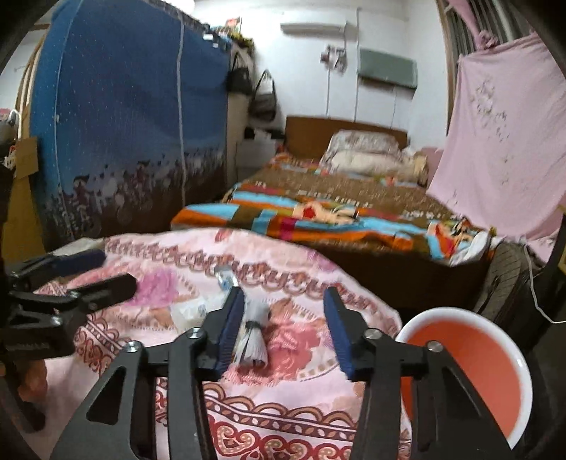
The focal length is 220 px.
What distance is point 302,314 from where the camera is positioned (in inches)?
8.06

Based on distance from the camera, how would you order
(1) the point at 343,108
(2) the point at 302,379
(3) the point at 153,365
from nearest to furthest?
(3) the point at 153,365 < (2) the point at 302,379 < (1) the point at 343,108

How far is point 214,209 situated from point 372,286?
1.793 feet

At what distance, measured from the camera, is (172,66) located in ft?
2.732

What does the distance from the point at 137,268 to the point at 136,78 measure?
99.4 centimetres

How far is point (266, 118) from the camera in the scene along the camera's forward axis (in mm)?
2285

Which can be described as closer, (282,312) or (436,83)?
(282,312)

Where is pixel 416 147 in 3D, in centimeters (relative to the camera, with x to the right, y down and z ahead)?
(146.9, -95.7, 187.4)

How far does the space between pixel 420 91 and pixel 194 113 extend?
2.282m

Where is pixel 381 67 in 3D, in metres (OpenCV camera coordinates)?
(1.144, -1.920, 1.714)

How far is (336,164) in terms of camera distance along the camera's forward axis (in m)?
1.795

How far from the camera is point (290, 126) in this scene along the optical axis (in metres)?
2.249

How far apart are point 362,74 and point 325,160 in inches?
47.52

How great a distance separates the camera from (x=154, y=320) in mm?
178

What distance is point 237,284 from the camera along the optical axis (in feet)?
0.760

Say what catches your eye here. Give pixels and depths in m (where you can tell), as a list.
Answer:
- striped blanket (336, 212): 0.866 m
- blue wardrobe cover (123, 124): 0.681 m
- pink patterned cloth (283, 382): 0.138 m
- small blue-and-white wrapper (225, 278): 0.236 m
- hanging pink sheet (502, 142)
- black band (253, 325)

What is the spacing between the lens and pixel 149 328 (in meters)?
0.170

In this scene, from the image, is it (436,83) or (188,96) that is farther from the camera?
(436,83)
